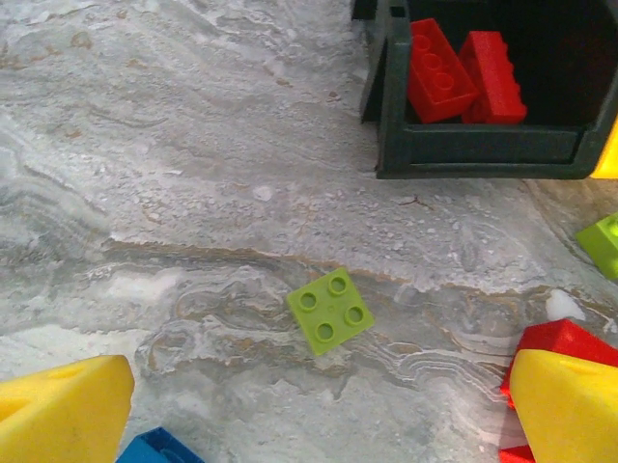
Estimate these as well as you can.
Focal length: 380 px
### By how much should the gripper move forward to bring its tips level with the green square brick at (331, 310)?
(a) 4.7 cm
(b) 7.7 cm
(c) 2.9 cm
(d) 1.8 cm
b

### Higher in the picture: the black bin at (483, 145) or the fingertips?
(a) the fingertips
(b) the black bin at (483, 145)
b

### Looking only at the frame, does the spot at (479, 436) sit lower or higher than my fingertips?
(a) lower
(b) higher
a

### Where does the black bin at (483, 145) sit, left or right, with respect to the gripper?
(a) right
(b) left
a

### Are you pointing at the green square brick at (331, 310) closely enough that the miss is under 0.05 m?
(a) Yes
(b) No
a

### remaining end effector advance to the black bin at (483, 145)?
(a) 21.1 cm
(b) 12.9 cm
b

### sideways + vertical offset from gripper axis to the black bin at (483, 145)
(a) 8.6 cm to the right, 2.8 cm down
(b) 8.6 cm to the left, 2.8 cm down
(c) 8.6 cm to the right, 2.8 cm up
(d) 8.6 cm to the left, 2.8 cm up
c

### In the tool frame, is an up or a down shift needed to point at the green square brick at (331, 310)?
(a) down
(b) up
a

